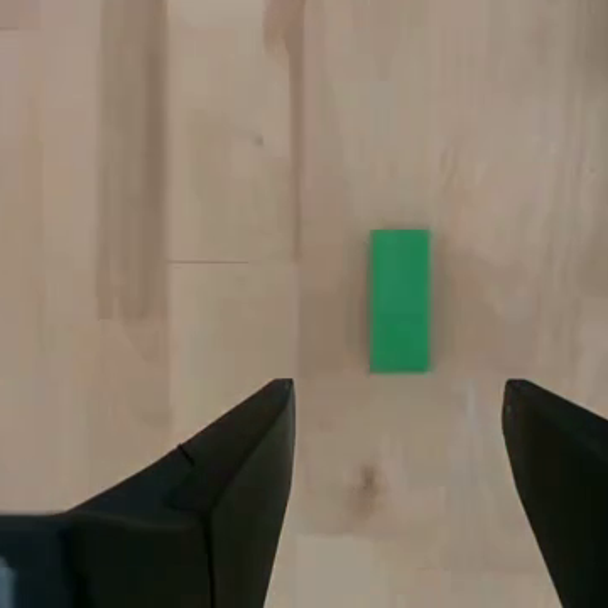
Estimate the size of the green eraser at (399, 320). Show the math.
Real size ≈ 4.8 cm
Opposite edges: (399, 230), (399, 372)
Size in the image = 372 - 230 = 142 px
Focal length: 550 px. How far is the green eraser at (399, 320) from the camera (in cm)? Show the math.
Distance = focal length · real size / size in the image = 550 · 4.8 / 142 = 18.6 cm
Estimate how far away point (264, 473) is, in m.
0.080
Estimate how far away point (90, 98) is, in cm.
19.1
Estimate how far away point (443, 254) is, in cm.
18.7
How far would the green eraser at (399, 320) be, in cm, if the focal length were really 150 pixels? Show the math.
Distance = focal length · real size / size in the image = 150 · 4.8 / 142 = 5.1 cm
